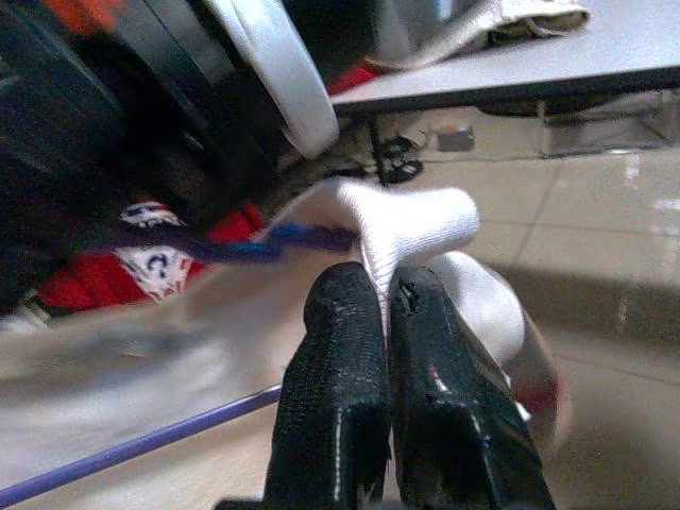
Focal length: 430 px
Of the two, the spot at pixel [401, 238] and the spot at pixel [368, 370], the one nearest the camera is the spot at pixel [368, 370].
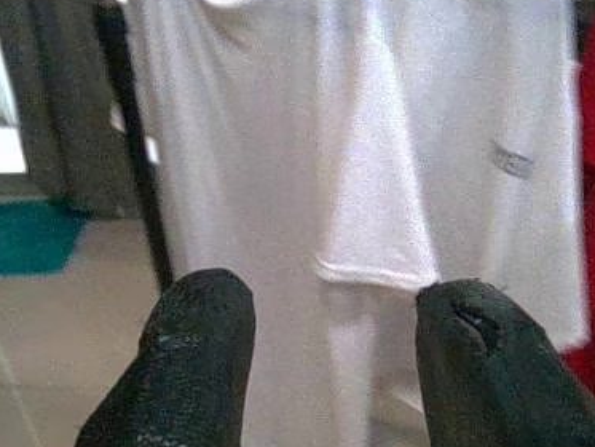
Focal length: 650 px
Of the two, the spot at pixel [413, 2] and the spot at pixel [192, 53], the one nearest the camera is the spot at pixel [413, 2].
